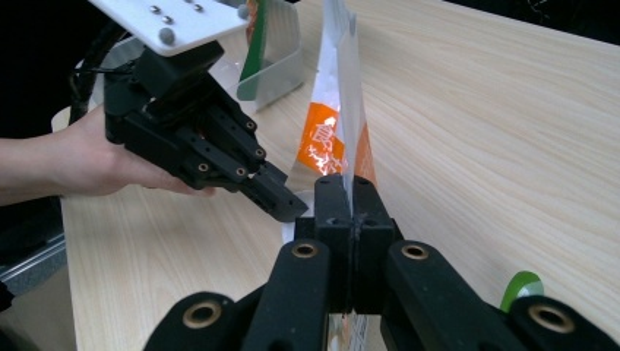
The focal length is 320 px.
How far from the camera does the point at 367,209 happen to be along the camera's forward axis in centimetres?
8.3

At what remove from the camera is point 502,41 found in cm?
40.4

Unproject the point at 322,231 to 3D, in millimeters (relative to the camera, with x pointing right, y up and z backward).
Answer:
(3, -14, -77)

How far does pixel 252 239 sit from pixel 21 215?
114.9 cm

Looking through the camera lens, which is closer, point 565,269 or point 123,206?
point 565,269

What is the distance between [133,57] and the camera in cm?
39.5

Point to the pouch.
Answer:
(337, 132)

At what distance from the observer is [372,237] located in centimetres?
7.5

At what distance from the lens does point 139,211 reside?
1.058 feet

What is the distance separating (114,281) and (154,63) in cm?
20.4

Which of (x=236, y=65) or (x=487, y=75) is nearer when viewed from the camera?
(x=487, y=75)

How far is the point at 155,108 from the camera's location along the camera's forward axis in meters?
0.183

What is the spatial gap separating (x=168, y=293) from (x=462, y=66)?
0.397 meters

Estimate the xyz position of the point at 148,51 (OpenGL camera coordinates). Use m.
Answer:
(-0.083, 0.063, -0.162)

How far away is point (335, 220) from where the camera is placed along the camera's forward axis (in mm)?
80

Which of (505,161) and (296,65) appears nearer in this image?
(505,161)

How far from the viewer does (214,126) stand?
0.218 metres

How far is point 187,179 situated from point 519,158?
0.901 ft
